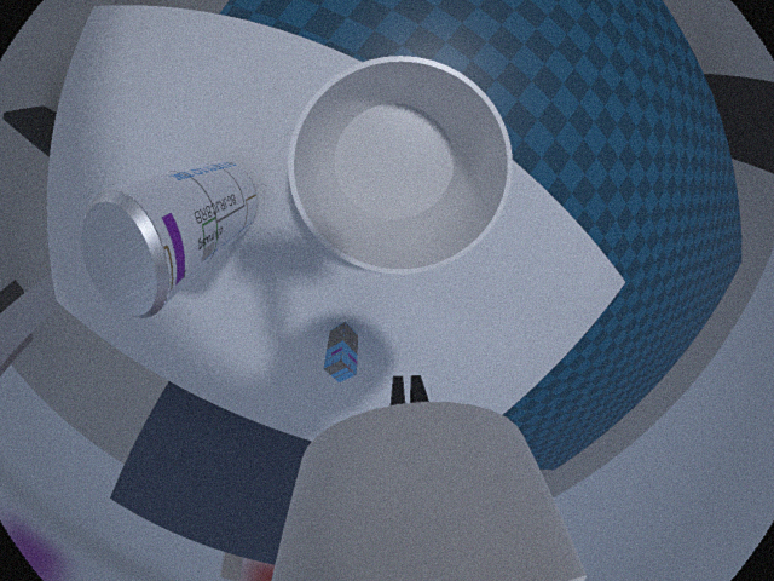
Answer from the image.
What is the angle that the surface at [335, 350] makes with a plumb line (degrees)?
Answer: About 0 deg
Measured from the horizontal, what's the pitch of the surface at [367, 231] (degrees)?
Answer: About 70 deg
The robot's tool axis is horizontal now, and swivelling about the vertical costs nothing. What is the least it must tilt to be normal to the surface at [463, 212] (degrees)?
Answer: About 13 deg
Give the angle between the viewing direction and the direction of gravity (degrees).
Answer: About 29 deg
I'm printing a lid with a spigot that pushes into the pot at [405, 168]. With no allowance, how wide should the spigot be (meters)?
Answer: About 0.115 m
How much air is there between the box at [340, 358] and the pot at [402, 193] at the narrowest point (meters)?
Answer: About 0.084 m
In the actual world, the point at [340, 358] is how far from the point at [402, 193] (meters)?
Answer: About 0.133 m
